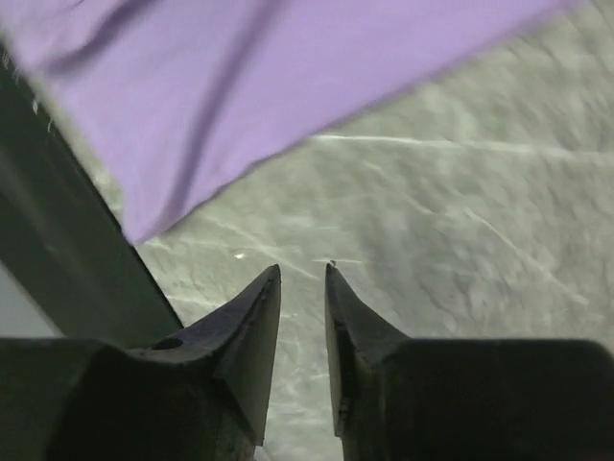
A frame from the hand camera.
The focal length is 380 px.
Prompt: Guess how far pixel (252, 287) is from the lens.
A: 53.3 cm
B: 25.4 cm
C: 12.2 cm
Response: C

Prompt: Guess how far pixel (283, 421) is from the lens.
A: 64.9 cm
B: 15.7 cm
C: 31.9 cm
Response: C

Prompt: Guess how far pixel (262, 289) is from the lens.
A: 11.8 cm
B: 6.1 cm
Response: A

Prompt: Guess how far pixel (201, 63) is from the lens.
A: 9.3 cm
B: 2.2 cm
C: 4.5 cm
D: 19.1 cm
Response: D

